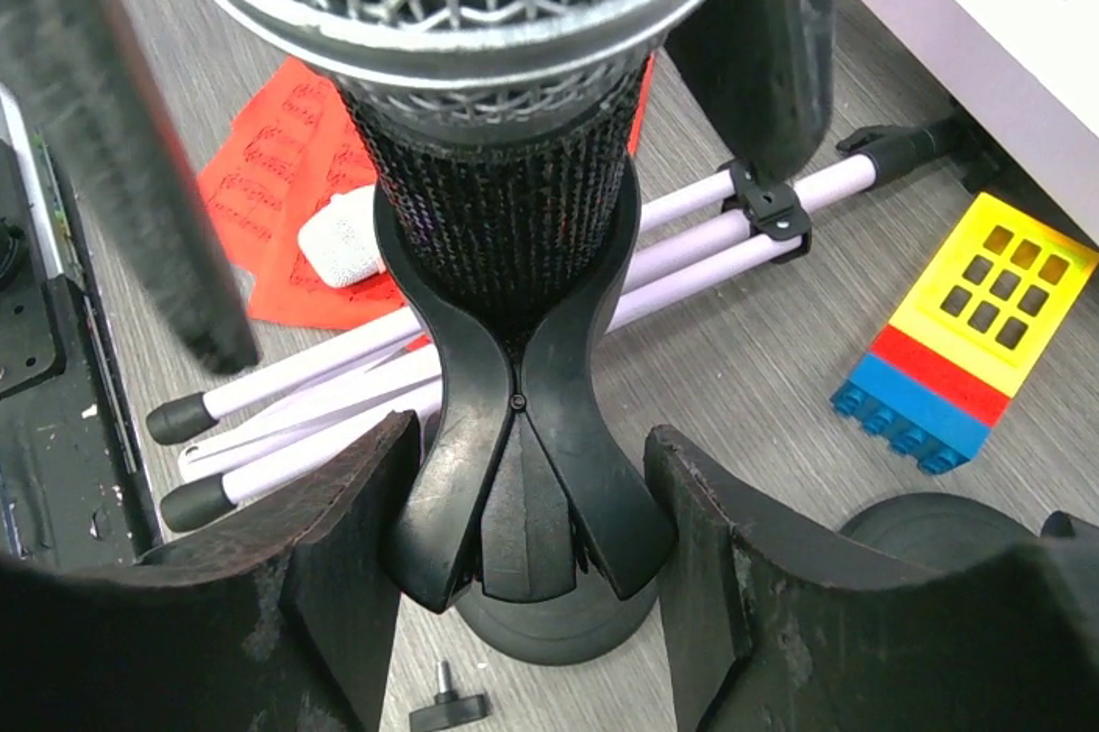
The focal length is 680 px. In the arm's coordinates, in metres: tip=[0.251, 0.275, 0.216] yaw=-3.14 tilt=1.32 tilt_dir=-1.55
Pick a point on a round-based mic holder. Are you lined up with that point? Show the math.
Round-based mic holder: at (528, 506)
Where the gripper would land if lowered vertically: (530, 435)
Offset right in the image ≈ 0.002 m
Offset up in the image ≈ -0.022 m
Image right, in the arm's axes = (cos(yaw), sin(yaw)) = (cos(-3.14), sin(-3.14)) = (-1.000, -0.002)
Image up, in the arm's axes = (-sin(yaw), cos(yaw)) = (0.002, -1.000)
Move = offset right * image right + offset up * image up = 0.002 * (-1.000, -0.002) + (-0.022) * (0.002, -1.000) = (-0.002, 0.022) m
Target = tip + move = (0.251, 0.275) + (-0.002, 0.022) = (0.249, 0.297) m
Length of the move = sqrt((-0.002)^2 + 0.022^2) = 0.022 m
Lined up (within 0.02 m)? 0.022 >= 0.02, so no
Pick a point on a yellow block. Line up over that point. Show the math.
Yellow block: at (993, 295)
Where the gripper would land if lowered vertically: (530, 435)
Offset right in the image ≈ 0.210 m
Offset up in the image ≈ 0.121 m
Image right, in the arm's axes = (cos(yaw), sin(yaw)) = (cos(-3.14), sin(-3.14)) = (-1.000, -0.002)
Image up, in the arm's axes = (-sin(yaw), cos(yaw)) = (0.002, -1.000)
Move = offset right * image right + offset up * image up = 0.210 * (-1.000, -0.002) + 0.121 * (0.002, -1.000) = (-0.210, -0.121) m
Target = tip + move = (0.251, 0.275) + (-0.210, -0.121) = (0.041, 0.154) m
Length of the move = sqrt((-0.210)^2 + (-0.121)^2) = 0.242 m
Lined up before the move (within 0.02 m)? 0.242 >= 0.02, so no
